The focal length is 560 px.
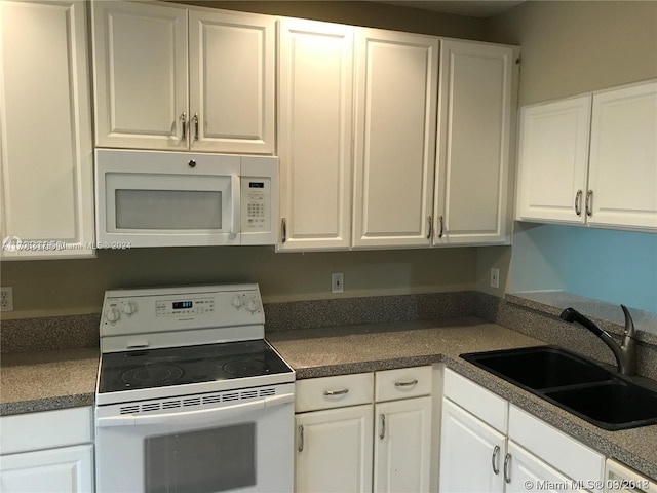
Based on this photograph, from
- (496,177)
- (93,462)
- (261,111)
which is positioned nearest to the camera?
(93,462)

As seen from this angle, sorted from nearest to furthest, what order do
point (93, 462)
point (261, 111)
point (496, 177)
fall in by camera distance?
point (93, 462) < point (261, 111) < point (496, 177)

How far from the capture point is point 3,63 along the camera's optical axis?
1969 millimetres

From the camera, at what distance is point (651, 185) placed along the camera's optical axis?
2.01 m

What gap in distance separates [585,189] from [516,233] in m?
0.56

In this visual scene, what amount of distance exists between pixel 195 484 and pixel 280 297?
3.25ft

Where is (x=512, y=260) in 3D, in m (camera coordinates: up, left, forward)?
(-0.07, -0.95, 2.86)

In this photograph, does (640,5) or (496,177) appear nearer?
(640,5)

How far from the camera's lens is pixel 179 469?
6.58ft

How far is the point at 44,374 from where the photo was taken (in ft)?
6.85

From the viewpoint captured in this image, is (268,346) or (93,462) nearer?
(93,462)

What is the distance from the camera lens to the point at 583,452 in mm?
1688

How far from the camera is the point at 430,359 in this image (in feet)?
7.88

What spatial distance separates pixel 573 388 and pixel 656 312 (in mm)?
789

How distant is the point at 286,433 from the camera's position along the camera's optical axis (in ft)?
7.03

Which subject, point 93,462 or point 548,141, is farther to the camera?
point 548,141

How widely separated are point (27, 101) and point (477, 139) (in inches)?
76.1

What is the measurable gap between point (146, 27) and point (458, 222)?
1610mm

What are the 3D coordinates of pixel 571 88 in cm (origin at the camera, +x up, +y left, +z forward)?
(69, -106, 244)

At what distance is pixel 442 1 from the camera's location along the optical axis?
2.71 m

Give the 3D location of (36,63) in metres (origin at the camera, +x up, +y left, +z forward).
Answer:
(0.66, 1.05, 2.01)

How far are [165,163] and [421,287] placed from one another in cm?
154

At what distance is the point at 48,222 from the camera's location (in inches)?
81.5
